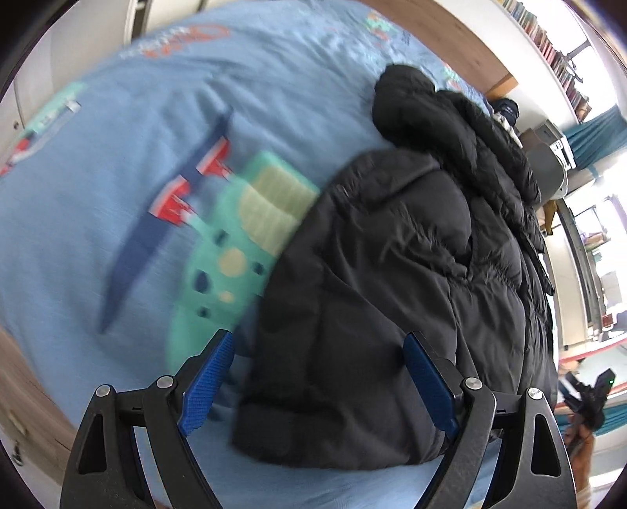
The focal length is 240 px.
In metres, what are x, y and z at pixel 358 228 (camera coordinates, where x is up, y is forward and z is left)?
(0.028, 0.172, -0.030)

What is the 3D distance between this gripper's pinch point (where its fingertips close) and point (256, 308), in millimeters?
47

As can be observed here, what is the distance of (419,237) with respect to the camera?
6.98 inches

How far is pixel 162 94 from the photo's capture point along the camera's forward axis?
0.18m

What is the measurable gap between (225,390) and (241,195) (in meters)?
0.14

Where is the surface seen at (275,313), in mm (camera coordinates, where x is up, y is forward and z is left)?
(-27, 139, 25)

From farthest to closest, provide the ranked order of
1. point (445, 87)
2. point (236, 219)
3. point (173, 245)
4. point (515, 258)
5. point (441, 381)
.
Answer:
point (445, 87)
point (515, 258)
point (236, 219)
point (173, 245)
point (441, 381)

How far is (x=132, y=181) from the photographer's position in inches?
5.70

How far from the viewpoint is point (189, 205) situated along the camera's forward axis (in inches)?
6.37

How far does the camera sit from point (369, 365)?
11.5 centimetres

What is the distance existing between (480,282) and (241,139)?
0.27 metres

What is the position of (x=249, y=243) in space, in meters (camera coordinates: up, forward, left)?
(0.017, 0.167, 0.048)

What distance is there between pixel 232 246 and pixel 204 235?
23 millimetres

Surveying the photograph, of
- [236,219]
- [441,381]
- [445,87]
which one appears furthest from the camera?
[445,87]

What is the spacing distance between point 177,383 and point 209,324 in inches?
2.99

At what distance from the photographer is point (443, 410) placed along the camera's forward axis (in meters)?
0.06

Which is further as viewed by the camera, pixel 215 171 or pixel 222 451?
pixel 215 171

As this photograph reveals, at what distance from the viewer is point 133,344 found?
11.4cm

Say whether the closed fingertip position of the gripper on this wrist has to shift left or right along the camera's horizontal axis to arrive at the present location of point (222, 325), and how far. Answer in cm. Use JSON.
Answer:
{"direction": "left", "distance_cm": 6.0}

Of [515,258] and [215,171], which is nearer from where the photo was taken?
[215,171]

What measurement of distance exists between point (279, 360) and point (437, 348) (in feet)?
0.35

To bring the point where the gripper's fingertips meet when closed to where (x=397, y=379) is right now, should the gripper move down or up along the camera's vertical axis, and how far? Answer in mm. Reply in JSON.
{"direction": "down", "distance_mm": 25}

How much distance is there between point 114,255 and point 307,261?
0.458ft

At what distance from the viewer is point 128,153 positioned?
0.480ft

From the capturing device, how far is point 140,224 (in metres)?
0.14

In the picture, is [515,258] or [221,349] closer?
[221,349]

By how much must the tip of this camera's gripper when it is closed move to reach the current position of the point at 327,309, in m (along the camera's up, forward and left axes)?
(0.011, 0.007, -0.006)
